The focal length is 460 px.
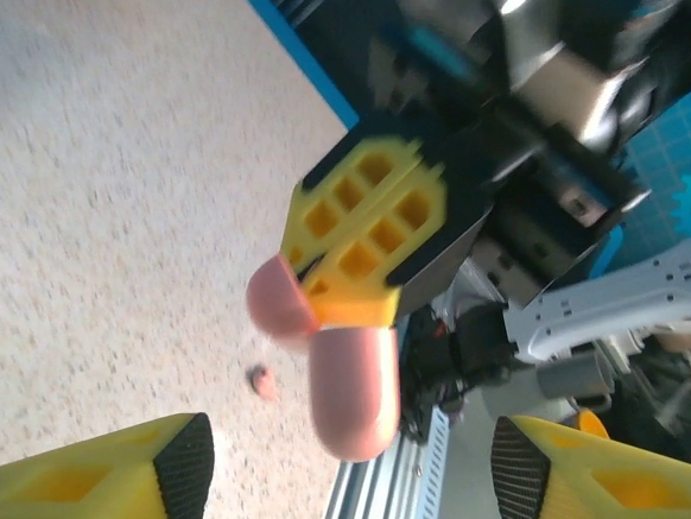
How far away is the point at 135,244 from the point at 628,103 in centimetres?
34.0

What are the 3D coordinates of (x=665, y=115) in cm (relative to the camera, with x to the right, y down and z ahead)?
(44.1, -19.8, 63.5)

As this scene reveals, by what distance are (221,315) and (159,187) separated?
12.4 cm

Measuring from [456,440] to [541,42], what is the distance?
0.601m

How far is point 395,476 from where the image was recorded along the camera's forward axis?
1.628ft

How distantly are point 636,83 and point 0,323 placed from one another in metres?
0.353

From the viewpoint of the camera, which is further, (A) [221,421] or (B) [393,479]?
(B) [393,479]

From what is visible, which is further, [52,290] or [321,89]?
[321,89]

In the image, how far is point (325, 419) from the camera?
0.106m

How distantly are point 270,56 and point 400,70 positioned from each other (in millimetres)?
503

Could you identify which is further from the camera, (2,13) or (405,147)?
(2,13)

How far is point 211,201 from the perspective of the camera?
44.4 cm

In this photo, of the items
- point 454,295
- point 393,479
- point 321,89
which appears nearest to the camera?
point 393,479

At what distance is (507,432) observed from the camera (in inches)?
3.25

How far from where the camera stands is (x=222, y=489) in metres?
0.348

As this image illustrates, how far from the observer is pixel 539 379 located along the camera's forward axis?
86.3 centimetres

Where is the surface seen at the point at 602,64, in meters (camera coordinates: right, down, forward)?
(0.060, -0.045, 0.107)

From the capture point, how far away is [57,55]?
1.232ft

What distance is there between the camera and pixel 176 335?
0.367 m

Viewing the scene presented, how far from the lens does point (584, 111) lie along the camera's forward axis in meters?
0.132

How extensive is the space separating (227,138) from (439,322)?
38.4cm

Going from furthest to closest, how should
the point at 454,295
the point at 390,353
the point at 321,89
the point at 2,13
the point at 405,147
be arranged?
the point at 454,295
the point at 321,89
the point at 2,13
the point at 405,147
the point at 390,353

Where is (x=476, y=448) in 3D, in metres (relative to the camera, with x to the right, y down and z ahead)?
(0.187, 0.269, 0.649)
